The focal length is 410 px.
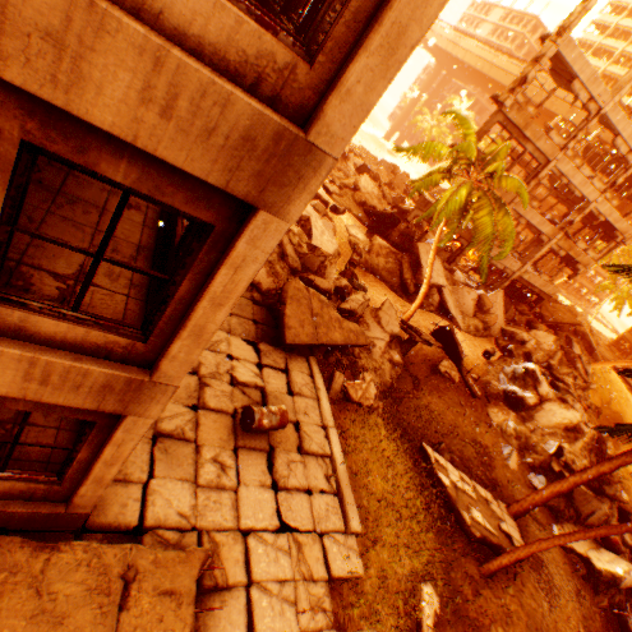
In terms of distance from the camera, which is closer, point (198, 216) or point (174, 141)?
point (174, 141)

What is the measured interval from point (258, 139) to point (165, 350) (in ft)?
8.00

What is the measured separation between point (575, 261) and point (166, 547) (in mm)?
32057

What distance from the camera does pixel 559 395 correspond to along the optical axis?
21.4 m

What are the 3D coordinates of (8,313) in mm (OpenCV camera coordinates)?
(-2667, -30, 3764)

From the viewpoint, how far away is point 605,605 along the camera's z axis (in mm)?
12937

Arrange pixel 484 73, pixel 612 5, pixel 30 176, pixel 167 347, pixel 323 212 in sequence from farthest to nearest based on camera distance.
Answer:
1. pixel 612 5
2. pixel 484 73
3. pixel 323 212
4. pixel 167 347
5. pixel 30 176

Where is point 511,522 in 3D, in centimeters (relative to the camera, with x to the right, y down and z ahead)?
(630, 661, 1287)

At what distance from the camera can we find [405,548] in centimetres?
961

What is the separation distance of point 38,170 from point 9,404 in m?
3.29

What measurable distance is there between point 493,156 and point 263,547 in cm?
1611

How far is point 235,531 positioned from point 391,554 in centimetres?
387

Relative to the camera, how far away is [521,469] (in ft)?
53.1

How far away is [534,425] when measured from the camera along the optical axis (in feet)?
61.3

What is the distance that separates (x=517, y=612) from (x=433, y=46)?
80.4 m

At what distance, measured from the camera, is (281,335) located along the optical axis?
458 inches

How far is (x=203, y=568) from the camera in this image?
6.50 m

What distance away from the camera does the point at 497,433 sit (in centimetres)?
1726

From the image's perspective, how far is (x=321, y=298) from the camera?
42.9 feet

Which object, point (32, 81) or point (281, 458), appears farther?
point (281, 458)

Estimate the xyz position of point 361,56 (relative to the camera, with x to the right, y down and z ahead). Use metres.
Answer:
(0.32, -1.75, 2.68)

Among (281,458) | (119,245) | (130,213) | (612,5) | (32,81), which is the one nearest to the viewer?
(32,81)

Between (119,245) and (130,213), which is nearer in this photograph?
(119,245)
